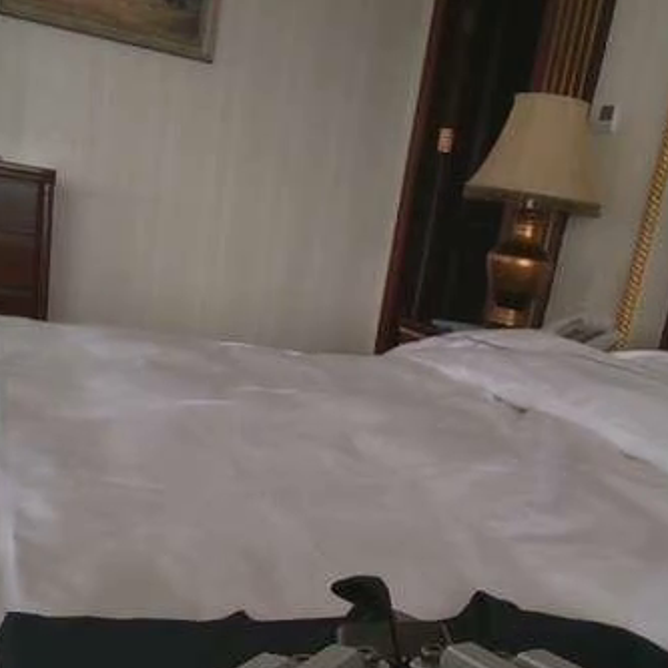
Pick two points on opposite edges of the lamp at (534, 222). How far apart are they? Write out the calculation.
Actual size ~ 65.0 cm
Opposite edges: (521, 93), (543, 302)
Apparent size = sqrt((543 - 521)**2 + (302 - 93)**2) = 210 px
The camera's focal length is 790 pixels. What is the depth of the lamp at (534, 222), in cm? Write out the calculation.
Depth = focal length * actual size / apparent size = 790 * 65.0 / 210 = 244.5 cm
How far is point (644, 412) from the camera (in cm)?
115.8
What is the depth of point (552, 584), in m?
0.62
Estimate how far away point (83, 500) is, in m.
0.61
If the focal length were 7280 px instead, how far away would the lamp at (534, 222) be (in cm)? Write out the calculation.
Depth = focal length * actual size / apparent size = 7280 * 65.0 / 210 = 2253.3 cm
